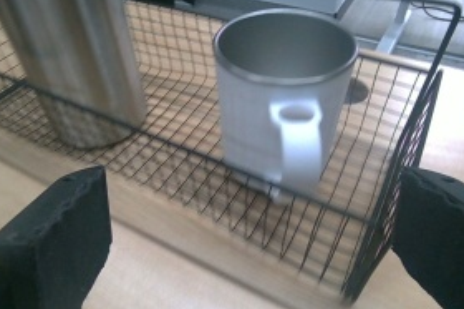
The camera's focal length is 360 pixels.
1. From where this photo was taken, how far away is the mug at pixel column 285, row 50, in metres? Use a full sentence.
The distance from the camera to the mug at pixel column 285, row 50 is 0.263 m.
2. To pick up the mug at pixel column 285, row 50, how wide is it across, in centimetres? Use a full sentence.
Measured across, the mug at pixel column 285, row 50 comes to 7.5 cm.
